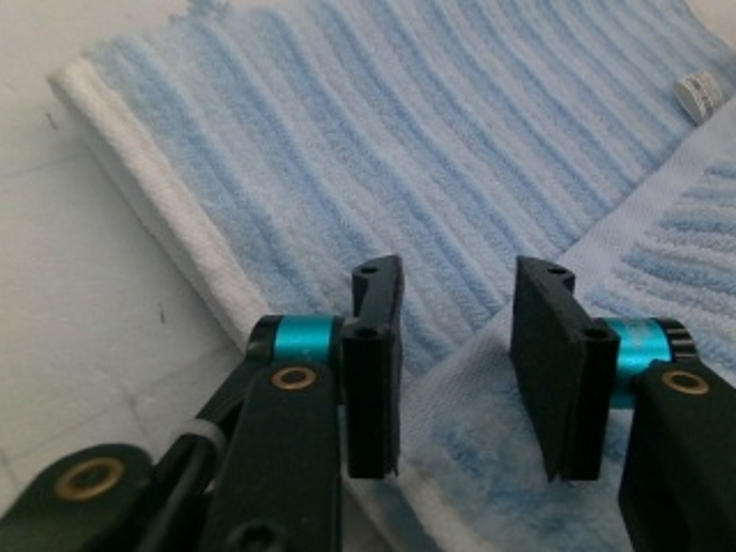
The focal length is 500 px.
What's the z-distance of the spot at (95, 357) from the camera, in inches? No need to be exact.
About 4 inches.
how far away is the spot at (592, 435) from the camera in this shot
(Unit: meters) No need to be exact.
About 0.07 meters.
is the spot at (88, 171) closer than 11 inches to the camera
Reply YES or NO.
YES.
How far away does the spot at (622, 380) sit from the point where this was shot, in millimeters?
About 72 millimeters.
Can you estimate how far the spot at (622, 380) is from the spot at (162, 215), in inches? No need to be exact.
About 4 inches.
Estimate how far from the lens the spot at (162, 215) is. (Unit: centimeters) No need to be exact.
About 11 centimeters.
